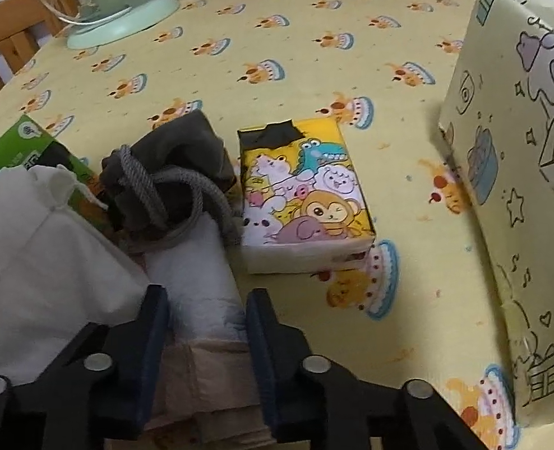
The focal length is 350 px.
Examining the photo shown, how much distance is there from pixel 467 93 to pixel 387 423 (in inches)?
5.56

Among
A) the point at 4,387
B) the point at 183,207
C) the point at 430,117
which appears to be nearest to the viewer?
the point at 4,387

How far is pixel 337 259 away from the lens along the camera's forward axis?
136 millimetres

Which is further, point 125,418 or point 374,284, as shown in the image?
point 374,284

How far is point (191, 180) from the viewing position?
12.4 centimetres

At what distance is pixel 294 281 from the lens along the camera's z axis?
5.64 inches

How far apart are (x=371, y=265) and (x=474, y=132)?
0.079m

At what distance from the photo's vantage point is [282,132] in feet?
0.529

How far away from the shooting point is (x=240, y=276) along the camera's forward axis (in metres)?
0.146

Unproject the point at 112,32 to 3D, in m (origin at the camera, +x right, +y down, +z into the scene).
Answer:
(-0.198, -0.246, 0.352)

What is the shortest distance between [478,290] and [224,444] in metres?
0.118

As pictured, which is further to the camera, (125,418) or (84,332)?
(84,332)

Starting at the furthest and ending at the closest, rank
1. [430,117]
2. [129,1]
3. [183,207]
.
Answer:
[129,1] → [430,117] → [183,207]

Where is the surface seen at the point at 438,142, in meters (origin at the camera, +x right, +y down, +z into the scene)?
(0.099, -0.047, 0.188)

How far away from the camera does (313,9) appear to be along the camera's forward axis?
0.337 metres

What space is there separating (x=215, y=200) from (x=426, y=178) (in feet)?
0.374

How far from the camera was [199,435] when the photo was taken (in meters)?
0.103

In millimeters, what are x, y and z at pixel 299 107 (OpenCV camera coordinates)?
(17, -75, 216)

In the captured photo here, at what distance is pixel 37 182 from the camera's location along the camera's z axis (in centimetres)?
9.6

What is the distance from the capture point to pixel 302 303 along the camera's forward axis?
13.7 cm

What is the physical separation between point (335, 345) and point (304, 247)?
4.0cm

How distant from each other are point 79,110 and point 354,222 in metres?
0.251

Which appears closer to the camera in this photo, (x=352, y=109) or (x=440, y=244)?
(x=440, y=244)
